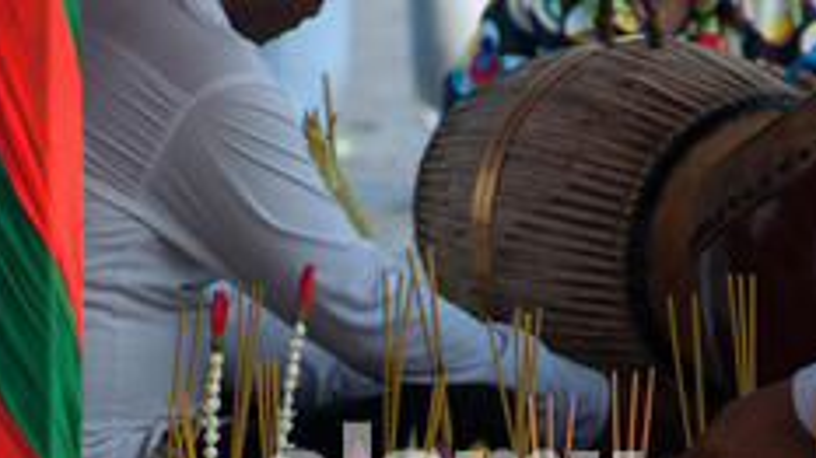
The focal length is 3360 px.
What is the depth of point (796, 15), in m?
4.147
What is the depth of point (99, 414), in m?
3.068
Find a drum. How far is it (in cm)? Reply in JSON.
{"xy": [586, 187], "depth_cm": 344.5}
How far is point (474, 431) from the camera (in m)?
3.160
